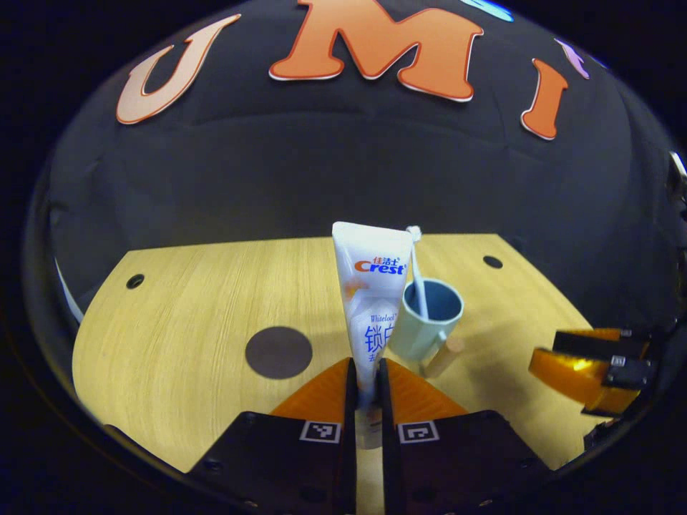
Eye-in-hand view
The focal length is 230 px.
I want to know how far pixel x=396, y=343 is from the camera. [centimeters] roughly 28.0cm
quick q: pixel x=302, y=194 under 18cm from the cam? no
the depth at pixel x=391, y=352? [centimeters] roughly 29.9cm
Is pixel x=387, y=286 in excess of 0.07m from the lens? yes
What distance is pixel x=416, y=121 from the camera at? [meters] roughly 0.348m
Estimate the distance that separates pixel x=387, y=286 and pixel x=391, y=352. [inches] roughly 9.2in
